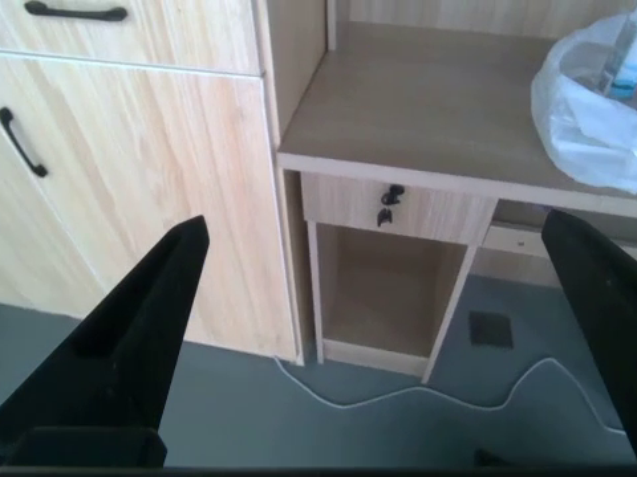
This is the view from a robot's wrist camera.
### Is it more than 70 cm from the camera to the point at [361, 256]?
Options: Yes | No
Yes

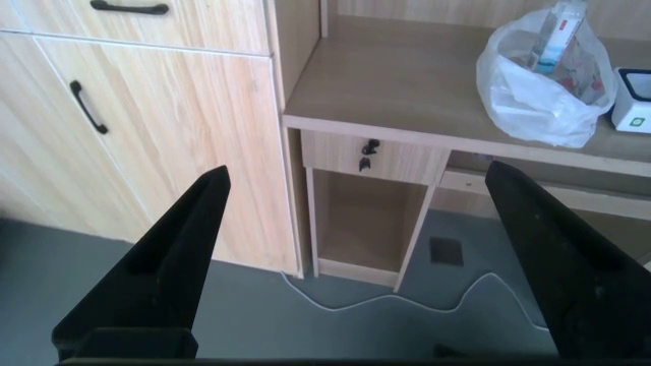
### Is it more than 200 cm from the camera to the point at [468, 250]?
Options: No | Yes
No

